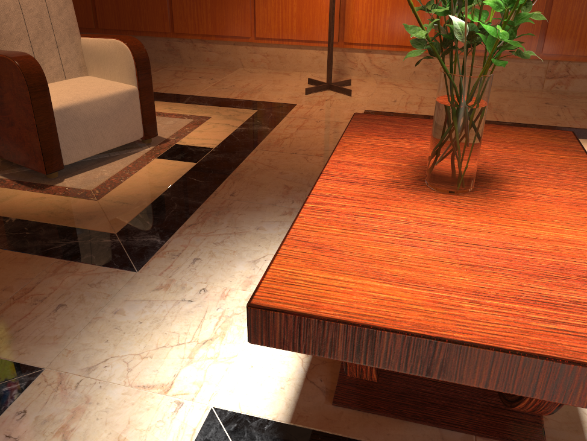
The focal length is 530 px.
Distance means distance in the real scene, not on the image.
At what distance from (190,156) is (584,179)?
2065 millimetres

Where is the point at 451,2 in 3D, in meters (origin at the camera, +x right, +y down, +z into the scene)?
(0.34, -0.46, 1.12)

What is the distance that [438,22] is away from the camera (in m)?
1.18

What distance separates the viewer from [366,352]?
2.89 ft

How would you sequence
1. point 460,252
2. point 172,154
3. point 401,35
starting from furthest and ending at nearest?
point 401,35 → point 172,154 → point 460,252

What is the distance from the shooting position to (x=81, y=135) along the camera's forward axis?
2.68m

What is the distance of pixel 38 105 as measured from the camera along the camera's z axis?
2449 mm

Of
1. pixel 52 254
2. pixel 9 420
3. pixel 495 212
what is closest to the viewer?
pixel 495 212

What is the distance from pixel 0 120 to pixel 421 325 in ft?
8.26

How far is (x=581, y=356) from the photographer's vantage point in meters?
0.80

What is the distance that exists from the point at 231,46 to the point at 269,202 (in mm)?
2915

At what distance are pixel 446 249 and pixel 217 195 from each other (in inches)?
62.9

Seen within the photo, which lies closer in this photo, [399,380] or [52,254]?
[399,380]

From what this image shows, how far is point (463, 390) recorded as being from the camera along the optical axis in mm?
1413

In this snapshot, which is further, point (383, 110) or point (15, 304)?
point (383, 110)

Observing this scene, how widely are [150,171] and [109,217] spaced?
1.71ft

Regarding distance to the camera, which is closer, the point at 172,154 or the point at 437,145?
the point at 437,145

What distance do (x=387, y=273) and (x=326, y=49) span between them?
403 cm

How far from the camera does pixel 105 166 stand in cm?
281

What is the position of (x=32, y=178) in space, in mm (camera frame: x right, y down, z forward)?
(-1307, -211, 2664)

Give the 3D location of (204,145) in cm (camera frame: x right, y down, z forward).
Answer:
(-52, -44, 310)

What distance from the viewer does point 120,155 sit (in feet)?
9.69

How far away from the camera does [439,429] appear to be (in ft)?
4.41
